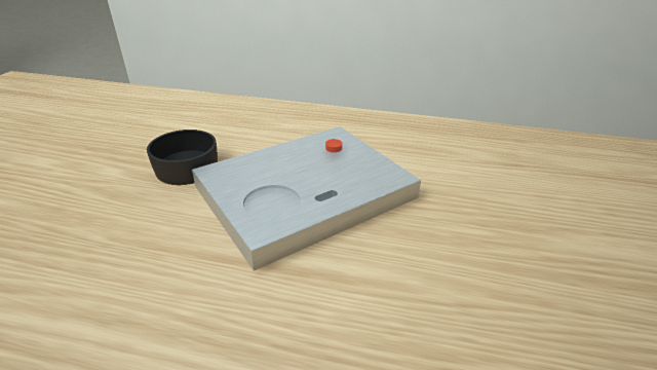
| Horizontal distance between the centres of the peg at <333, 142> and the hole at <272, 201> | 11.2 centimeters |
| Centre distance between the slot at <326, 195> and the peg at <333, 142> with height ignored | 8.8 centimeters |
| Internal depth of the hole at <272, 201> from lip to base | 0.3 centimeters |
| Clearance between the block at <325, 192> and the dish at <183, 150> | 0.5 centimeters |
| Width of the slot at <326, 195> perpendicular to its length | 1.0 centimeters |
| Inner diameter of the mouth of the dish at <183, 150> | 6.4 centimeters |
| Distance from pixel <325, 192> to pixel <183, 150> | 19.2 centimeters |
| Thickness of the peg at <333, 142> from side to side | 1.9 centimeters |
